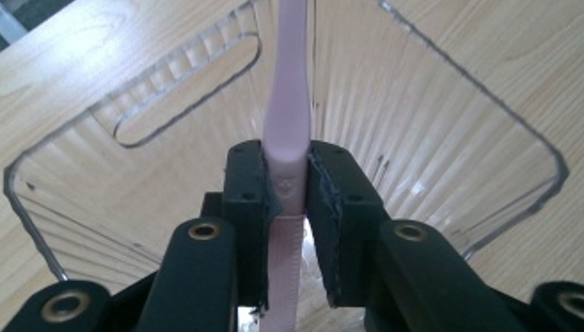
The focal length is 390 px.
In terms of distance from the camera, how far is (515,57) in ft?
0.795

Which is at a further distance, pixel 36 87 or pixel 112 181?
pixel 36 87

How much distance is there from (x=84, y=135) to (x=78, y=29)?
0.718 ft

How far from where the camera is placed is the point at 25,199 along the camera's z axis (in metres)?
0.089

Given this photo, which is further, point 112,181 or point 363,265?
point 112,181

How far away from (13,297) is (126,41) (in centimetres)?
17.6

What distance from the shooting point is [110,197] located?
0.120 m

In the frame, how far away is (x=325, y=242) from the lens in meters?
0.089

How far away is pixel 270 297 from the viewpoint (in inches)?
4.01

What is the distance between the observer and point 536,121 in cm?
22.2

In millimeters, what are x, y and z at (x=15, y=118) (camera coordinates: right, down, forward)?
(-182, -32, 239)

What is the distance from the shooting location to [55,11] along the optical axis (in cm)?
114.3

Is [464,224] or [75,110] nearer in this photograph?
[464,224]

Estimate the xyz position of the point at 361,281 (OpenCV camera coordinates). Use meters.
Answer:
(0.015, 0.025, 0.084)

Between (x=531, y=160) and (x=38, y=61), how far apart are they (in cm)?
31.6

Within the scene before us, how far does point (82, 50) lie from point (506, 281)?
29.2cm

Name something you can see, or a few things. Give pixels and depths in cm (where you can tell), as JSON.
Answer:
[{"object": "clear box", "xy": [453, 118]}, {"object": "pink toothbrush", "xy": [286, 134], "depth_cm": 9.5}]

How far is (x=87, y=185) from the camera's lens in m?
0.110
